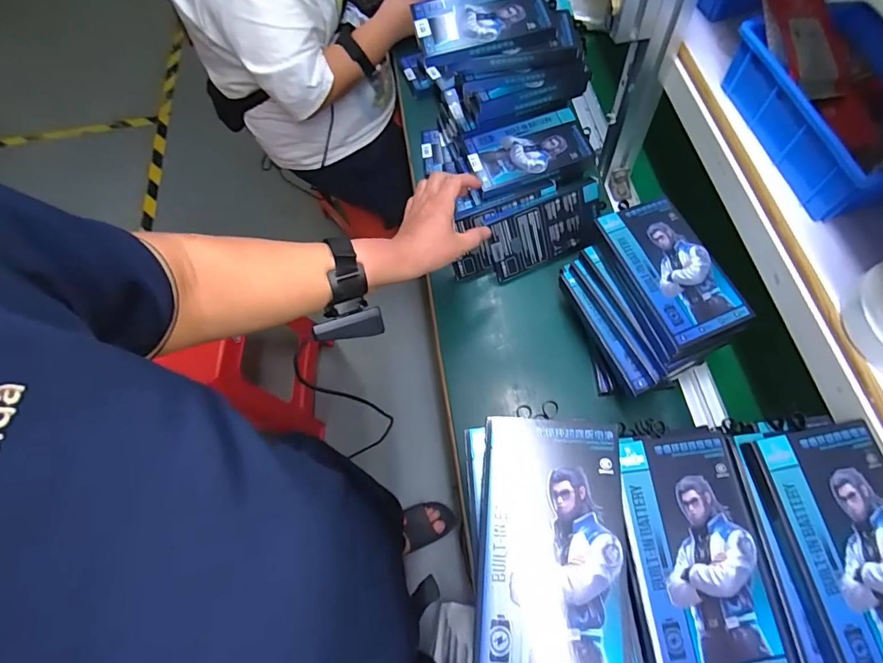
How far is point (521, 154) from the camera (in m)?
0.599
